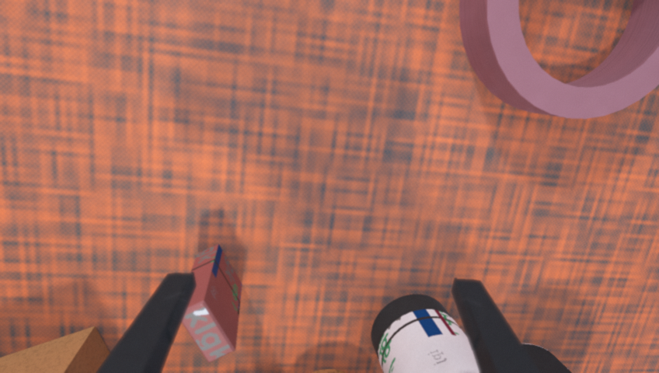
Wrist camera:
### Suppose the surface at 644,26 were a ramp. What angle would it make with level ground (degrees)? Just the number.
90

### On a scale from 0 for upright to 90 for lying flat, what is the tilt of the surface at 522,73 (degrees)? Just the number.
90

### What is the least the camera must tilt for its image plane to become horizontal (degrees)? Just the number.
18

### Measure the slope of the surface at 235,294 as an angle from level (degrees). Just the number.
90

